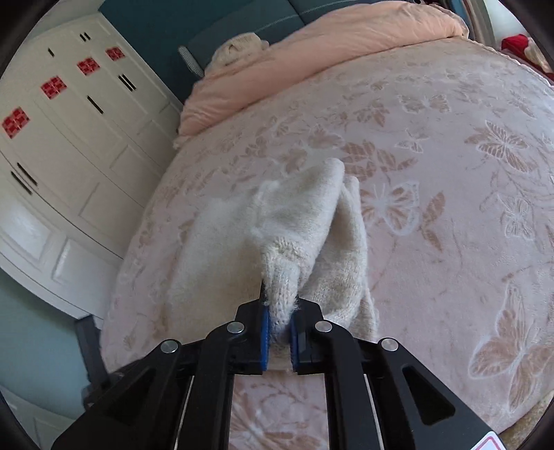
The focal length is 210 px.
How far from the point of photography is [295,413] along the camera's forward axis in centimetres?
15.9

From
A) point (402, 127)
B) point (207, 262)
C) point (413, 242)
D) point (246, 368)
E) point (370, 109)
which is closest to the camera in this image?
point (246, 368)

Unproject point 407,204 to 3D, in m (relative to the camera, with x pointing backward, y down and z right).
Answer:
(-0.230, -0.036, 0.160)

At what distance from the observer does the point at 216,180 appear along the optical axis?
1.681 ft

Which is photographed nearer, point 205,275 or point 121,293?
point 205,275

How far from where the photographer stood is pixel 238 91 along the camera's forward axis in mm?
757

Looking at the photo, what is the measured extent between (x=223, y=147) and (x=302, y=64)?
48.8 centimetres

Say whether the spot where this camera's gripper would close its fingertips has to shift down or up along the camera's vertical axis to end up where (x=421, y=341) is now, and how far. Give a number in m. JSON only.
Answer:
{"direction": "down", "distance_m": 0.063}

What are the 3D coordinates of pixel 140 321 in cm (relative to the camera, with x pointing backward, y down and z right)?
(-35.4, 18.4, -28.9)

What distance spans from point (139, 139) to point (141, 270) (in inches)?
53.99

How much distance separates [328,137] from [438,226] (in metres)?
0.277

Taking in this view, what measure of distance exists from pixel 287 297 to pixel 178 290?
0.642ft

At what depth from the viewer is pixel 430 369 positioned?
0.412 ft

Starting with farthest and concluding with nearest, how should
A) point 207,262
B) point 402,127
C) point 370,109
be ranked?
point 370,109 → point 402,127 → point 207,262

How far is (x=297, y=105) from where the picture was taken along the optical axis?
0.558m

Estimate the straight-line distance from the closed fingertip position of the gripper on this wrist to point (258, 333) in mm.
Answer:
53

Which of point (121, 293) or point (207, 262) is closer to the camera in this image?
point (207, 262)

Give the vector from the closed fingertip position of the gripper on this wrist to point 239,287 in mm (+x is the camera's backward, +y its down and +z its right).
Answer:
(-67, 15, -38)

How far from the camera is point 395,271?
197 mm

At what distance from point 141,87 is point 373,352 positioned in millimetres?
2202

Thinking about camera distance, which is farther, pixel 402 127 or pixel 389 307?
pixel 402 127

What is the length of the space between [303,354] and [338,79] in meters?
0.771

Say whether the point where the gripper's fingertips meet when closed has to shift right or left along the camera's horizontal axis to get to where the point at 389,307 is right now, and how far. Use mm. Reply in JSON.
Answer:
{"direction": "right", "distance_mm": 107}

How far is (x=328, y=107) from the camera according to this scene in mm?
466

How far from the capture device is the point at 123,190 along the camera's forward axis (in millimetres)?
1128

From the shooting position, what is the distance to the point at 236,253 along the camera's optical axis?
0.736 ft

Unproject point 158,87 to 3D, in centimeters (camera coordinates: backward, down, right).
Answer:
(-148.3, -141.9, -116.1)
